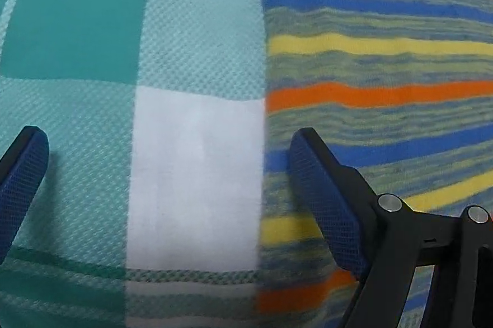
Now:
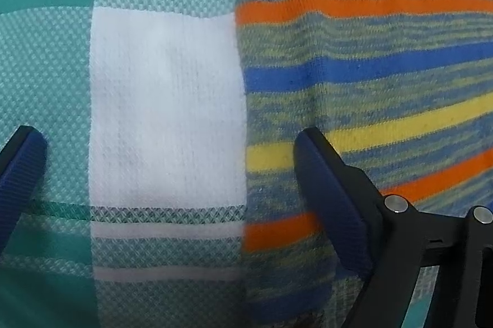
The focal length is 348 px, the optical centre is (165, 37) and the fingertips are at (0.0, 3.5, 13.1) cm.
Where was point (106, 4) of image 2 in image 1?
[148, 84]
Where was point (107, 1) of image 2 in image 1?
[149, 80]
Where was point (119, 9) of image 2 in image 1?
[160, 89]
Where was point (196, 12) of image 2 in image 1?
[230, 94]
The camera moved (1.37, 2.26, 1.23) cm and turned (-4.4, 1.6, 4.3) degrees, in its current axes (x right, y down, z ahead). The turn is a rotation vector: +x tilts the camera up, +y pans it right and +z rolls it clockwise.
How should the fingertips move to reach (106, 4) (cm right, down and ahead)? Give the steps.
In image 1: (148, 84)
Lens distortion: small
With the camera's turn undone = (148, 84) rotated by (4.4, -1.6, -4.3) degrees = (141, 59)
Parallax in y = 59 - 4 = 55 px
Pixels from centre = 59 - 37 = 22 px
Depth = (focal length · move down - pixels from centre · move ahead) / parallax = (348 · 2.26 - 22 · 1.23) / 55 = (786.48 - 27.06) / 55 = 759.42 / 55 = 13.8 cm
Right of the camera = (x - centre x) · depth / focal length = (106 - 165) · 13.8 / 348 = -2.3 cm
Down from the camera = (y - centre y) · depth / focal length = (4 - 37) · 13.8 / 348 = -1.3 cm
From the fingertips = (right, down, depth) - fingertips = (-2.3, -1.3, 13.8) - (0.0, 3.5, 13.1) = (-2.3, -4.8, 0.7) cm
Would the fingertips close on that exact spot? no
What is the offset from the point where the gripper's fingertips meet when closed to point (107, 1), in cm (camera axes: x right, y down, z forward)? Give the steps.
In image 1: (149, 80)
Lens distortion: small
With the camera's turn undone = (149, 80) rotated by (4.4, -1.6, -4.3) degrees = (142, 55)
Parallax in y = 55 - 1 = 54 px
Pixels from centre = 55 - 37 = 18 px
Depth = (focal length · move down - pixels from centre · move ahead) / parallax = (348 · 2.26 - 18 · 1.23) / 54 = (786.48 - 22.14) / 54 = 764.34 / 54 = 14.2 cm
Right of the camera = (x - centre x) · depth / focal length = (107 - 165) · 14.2 / 348 = -2.4 cm
Down from the camera = (y - centre y) · depth / focal length = (1 - 37) · 14.2 / 348 = -1.5 cm
From the fingertips = (right, down, depth) - fingertips = (-2.4, -1.5, 14.2) - (0.0, 3.5, 13.1) = (-2.4, -5.0, 1.1) cm
Would the fingertips close on that exact spot? no
